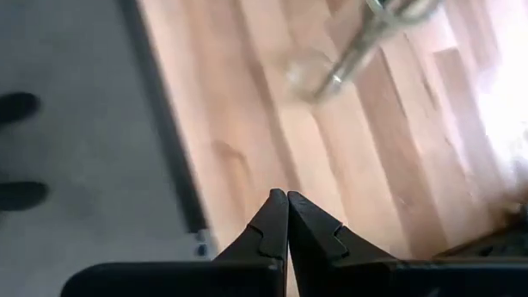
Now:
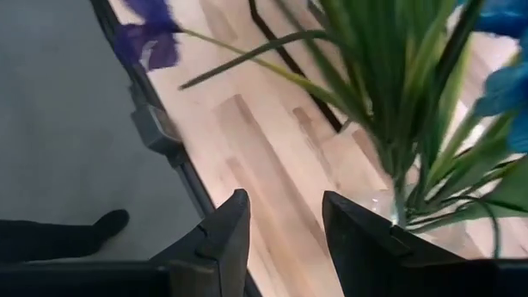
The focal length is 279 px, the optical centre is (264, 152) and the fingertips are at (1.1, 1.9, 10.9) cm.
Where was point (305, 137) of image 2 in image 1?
out of view
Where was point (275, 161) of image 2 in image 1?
out of view
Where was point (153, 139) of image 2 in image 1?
out of view
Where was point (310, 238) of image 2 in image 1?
[249, 80]
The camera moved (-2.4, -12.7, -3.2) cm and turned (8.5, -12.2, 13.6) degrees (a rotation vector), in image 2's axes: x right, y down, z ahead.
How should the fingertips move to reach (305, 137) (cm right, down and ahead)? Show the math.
In image 1: out of view, so can't triangulate
Depth ≈ 34.4 cm
Right of the camera = (x - centre x) · depth / focal length = (305 - 264) · 34.4 / 279 = 5.1 cm
Down from the camera = (y - centre y) · depth / focal length = (137 - 152) · 34.4 / 279 = -1.8 cm
From the fingertips = (right, down, depth) - fingertips = (5.1, -1.8, 34.4) - (1.1, 1.9, 10.9) = (4.0, -3.7, 23.5) cm
Between the fingers? no
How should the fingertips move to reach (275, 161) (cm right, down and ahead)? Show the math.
In image 1: out of view, so can't triangulate
Depth ≈ 34.1 cm
Right of the camera = (x - centre x) · depth / focal length = (275 - 264) · 34.1 / 279 = 1.3 cm
Down from the camera = (y - centre y) · depth / focal length = (161 - 152) · 34.1 / 279 = 1.1 cm
From the fingertips = (right, down, depth) - fingertips = (1.3, 1.1, 34.1) - (1.1, 1.9, 10.9) = (0.2, -0.8, 23.2) cm
Between the fingers? no
